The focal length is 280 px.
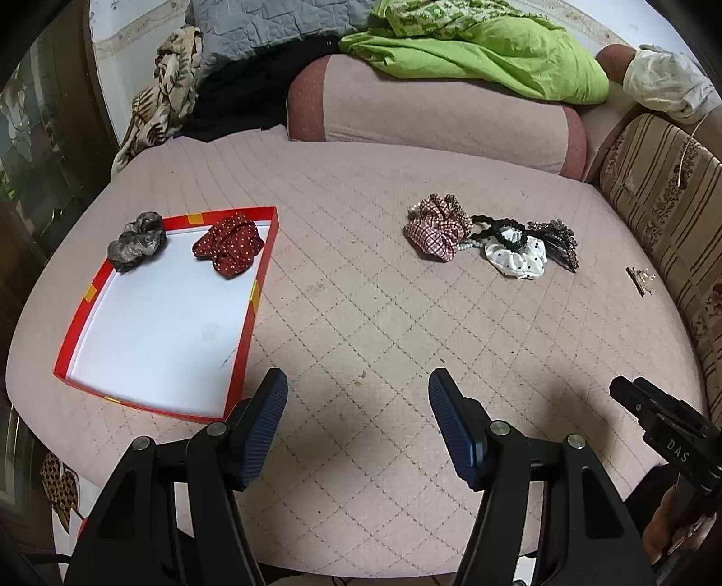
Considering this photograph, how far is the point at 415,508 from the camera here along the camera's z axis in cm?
16.7

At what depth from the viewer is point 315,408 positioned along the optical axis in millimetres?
214

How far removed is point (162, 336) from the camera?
0.771ft

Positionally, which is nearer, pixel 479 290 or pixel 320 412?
pixel 320 412

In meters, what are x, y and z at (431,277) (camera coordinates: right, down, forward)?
(0.082, -0.027, 0.308)

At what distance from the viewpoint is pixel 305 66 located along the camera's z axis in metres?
0.488

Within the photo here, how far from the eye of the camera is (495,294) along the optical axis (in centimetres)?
29.7

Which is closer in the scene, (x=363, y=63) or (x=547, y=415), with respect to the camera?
(x=547, y=415)

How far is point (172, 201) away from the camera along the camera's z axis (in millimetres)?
403

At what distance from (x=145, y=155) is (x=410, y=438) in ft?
3.011

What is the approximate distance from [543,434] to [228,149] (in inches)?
28.88

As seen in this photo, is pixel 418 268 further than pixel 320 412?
Yes

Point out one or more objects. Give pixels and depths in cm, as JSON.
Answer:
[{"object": "red-rimmed tray", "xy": [251, 310], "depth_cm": 24.5}, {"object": "grey scrunchie", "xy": [135, 240], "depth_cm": 26.8}, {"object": "red dotted scrunchie", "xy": [229, 245], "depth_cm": 27.7}]

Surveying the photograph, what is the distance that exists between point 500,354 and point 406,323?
0.102m

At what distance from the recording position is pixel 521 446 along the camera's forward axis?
63mm

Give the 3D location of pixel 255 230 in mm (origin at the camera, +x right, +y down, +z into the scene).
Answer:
(-124, -84, 306)

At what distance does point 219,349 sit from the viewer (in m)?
0.233

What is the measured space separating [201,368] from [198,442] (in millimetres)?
184
